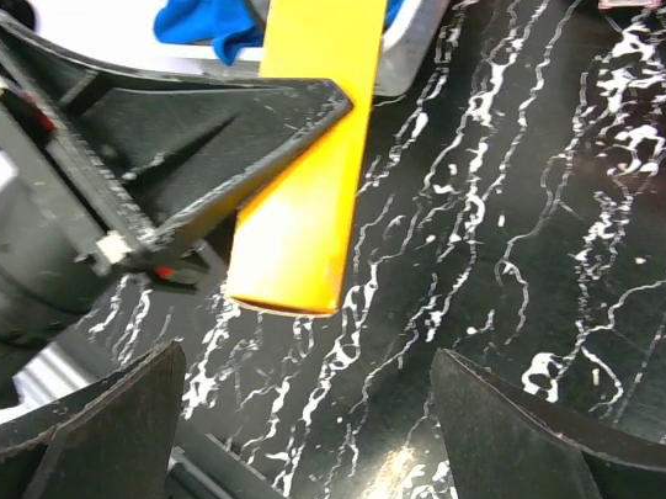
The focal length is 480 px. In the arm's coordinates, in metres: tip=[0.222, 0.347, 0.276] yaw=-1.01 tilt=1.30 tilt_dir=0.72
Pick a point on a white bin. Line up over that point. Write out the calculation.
White bin: at (408, 38)
Where the gripper would land: (480, 440)
Offset right in the image ≈ 0.003 m
Offset up in the image ≈ 0.326 m
Image right, in the arm's axes = (cos(yaw), sin(yaw)) = (cos(-1.01), sin(-1.01)) = (0.532, -0.847)
Image up, in the arm's axes = (-sin(yaw), cos(yaw)) = (0.847, 0.532)
Move = offset right × image right + offset up × image up = 0.003 × (0.532, -0.847) + 0.326 × (0.847, 0.532) = (0.278, 0.171) m
Target = tip + move = (0.222, 0.347) + (0.278, 0.171) = (0.500, 0.518) m
Distance to move = √(0.278² + 0.171²) = 0.326 m
Lined up before moving (within 0.02 m)? 0.326 ≥ 0.02, so no
